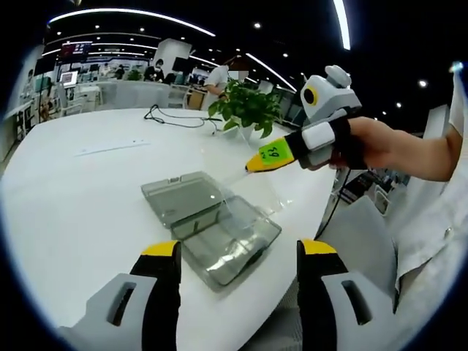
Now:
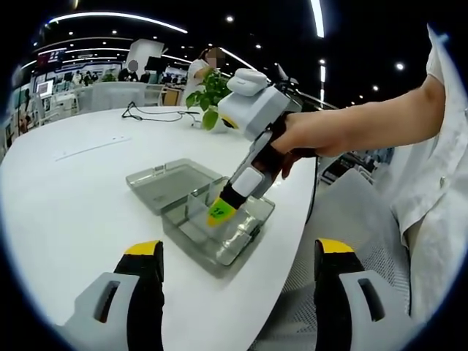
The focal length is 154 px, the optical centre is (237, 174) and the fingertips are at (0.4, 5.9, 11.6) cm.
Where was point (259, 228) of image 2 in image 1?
[262, 251]
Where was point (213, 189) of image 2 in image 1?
[224, 207]
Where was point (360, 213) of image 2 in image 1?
[365, 245]
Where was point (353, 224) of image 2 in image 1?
[356, 255]
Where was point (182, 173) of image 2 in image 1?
[196, 186]
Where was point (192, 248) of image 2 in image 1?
[195, 264]
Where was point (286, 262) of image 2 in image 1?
[283, 282]
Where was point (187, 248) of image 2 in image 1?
[191, 263]
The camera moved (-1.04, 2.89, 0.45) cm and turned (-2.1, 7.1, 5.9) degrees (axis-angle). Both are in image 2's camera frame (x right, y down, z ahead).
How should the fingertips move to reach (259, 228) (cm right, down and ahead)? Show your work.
In image 1: (262, 251)
Lens distortion: too large to triangulate
Depth ≈ 21.5 cm
Right of the camera ≈ 3.2 cm
Down from the camera ≈ 7.9 cm
From the fingertips = (right, down, depth) - fingertips = (3.2, 7.9, 21.5) - (0.4, 5.9, 11.6) = (2.8, 2.0, 9.9) cm
Between the fingers? no
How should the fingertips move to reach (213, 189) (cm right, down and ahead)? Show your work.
In image 1: (224, 207)
Lens distortion: small
Corrected for the turn = (224, 207) rotated by (2.1, -7.1, -5.9) degrees = (208, 204)
Shift in y = 204 - 189 = 15 px
Pixels from centre = 204 - 174 = 30 px
Depth = (focal length * move down - pixels from centre * move ahead) / shift = (154 * 2.89 - 30 * 0.45) / 15 = (445.06 - 13.5) / 15 = 431.56 / 15 = 28.8 cm
Right of the camera = (x - centre x) * depth / focal length = (213 - 237) * 28.8 / 154 = -4.5 cm
Down from the camera = (y - centre y) * depth / focal length = (189 - 174) * 28.8 / 154 = 2.8 cm
From the fingertips = (right, down, depth) - fingertips = (-4.5, 2.8, 28.8) - (0.4, 5.9, 11.6) = (-4.9, -3.1, 17.2) cm
Between the fingers? no
